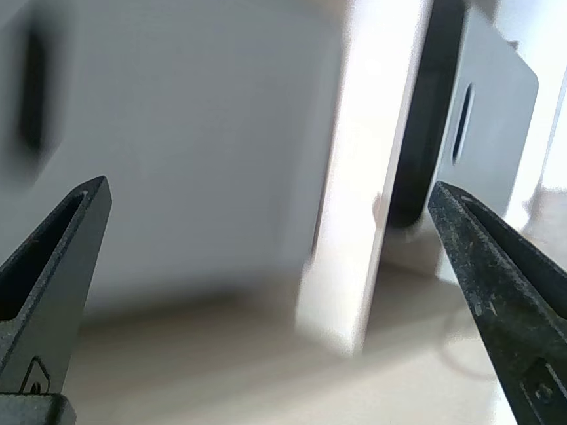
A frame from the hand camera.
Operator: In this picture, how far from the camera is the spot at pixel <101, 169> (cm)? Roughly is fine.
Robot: 24 cm from the camera.
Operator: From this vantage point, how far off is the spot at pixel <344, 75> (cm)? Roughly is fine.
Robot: 43 cm or so.
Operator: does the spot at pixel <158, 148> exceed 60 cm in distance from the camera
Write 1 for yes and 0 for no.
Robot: 0
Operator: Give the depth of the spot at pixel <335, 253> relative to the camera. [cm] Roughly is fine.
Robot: About 43 cm from the camera.
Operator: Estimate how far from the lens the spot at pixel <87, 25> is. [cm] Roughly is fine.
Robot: The camera is 22 cm from the spot at pixel <87, 25>.
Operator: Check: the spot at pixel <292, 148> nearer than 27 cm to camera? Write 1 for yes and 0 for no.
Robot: 0
